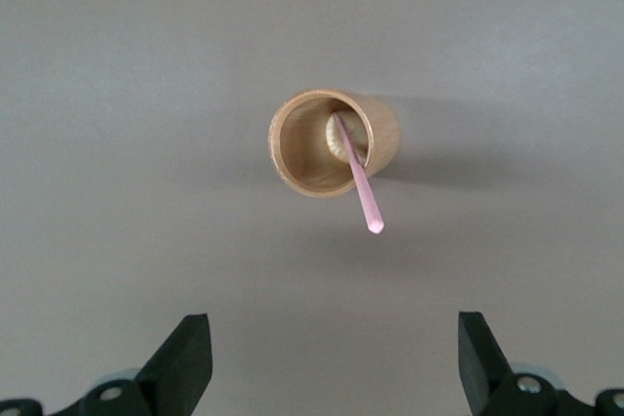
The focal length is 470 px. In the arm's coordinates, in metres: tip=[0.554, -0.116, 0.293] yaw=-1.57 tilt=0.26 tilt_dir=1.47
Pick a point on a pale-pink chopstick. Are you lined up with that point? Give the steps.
Pale-pink chopstick: pixel (370, 211)
Spot straight below the gripper: (431, 189)
Error right in the image ≈ -0.014 m
Error up in the image ≈ 0.016 m (as if seen from straight overhead; perspective puts the point's pixel below the landing spot)
Image right, in the arm's axes = (cos(yaw), sin(yaw)) = (cos(-1.57), sin(-1.57)) = (0.001, -1.000)
Image up, in the arm's axes = (-sin(yaw), cos(yaw)) = (1.000, 0.001)
Move = error right * image right + error up * image up = -0.014 * (0.001, -1.000) + 0.016 * (1.000, 0.001) = (0.016, 0.014) m
New position = tip + move = (0.554, -0.116) + (0.016, 0.014) = (0.570, -0.102) m
Distance to move = sqrt(0.016^2 + 0.014^2) = 0.021 m
Lined up (within 0.02 m)? 0.021 >= 0.02, so no
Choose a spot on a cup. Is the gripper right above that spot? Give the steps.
Cup: pixel (309, 159)
Spot straight below the gripper: (431, 189)
Error right in the image ≈ -0.105 m
Error up in the image ≈ 0.033 m
Image right, in the arm's axes = (cos(yaw), sin(yaw)) = (cos(-1.57), sin(-1.57)) = (0.001, -1.000)
Image up, in the arm's axes = (-sin(yaw), cos(yaw)) = (1.000, 0.001)
Move = error right * image right + error up * image up = -0.105 * (0.001, -1.000) + 0.033 * (1.000, 0.001) = (0.033, 0.105) m
New position = tip + move = (0.554, -0.116) + (0.033, 0.105) = (0.587, -0.011) m
Distance to move = sqrt(0.033^2 + 0.105^2) = 0.110 m
Lined up (within 0.02 m)? 0.110 >= 0.02, so no
